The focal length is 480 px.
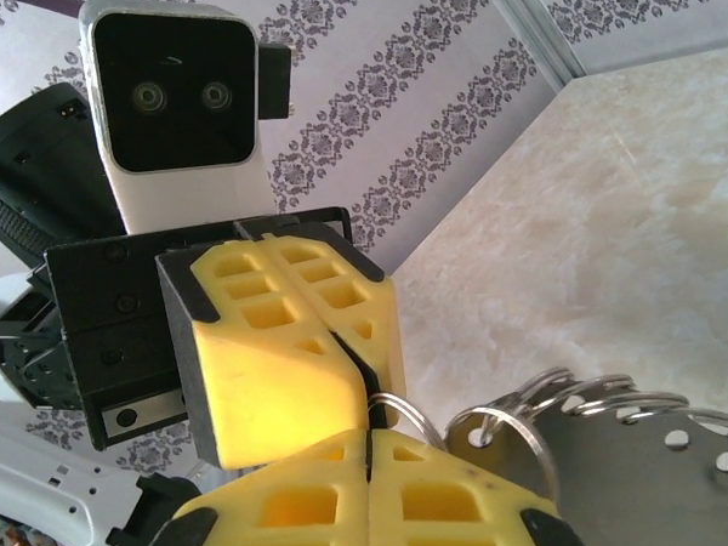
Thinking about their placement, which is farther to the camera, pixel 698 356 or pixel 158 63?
pixel 698 356

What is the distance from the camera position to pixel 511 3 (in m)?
0.71

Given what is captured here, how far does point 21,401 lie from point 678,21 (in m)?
0.74

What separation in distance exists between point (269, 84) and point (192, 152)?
0.03 m

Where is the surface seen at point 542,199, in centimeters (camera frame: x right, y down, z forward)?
(21.1, -8.7, 56.0)

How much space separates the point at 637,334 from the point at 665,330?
1.9 cm

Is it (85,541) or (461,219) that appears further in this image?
(461,219)

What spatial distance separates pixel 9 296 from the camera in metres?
0.27

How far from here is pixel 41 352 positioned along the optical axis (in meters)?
0.24

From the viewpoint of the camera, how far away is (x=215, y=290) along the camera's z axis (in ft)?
0.36

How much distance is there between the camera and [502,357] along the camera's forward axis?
16.99 inches

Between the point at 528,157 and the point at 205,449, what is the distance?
64.0 cm

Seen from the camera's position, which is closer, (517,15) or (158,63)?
(158,63)

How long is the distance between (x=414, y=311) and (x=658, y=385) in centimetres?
32.2

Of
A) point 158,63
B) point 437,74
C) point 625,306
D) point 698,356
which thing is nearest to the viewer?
point 158,63

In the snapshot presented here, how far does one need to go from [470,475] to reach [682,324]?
1.067 feet

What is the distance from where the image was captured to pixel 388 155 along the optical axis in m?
0.73

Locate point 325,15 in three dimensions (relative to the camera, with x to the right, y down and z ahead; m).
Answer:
(-0.053, -0.360, 0.664)

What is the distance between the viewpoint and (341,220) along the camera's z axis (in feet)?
0.61

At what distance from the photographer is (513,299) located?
47.6cm

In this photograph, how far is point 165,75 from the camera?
0.433ft

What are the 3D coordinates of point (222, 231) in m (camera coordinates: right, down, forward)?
(-0.045, -0.013, 0.153)

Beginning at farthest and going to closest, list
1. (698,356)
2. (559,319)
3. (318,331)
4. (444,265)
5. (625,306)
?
(444,265)
(559,319)
(625,306)
(698,356)
(318,331)
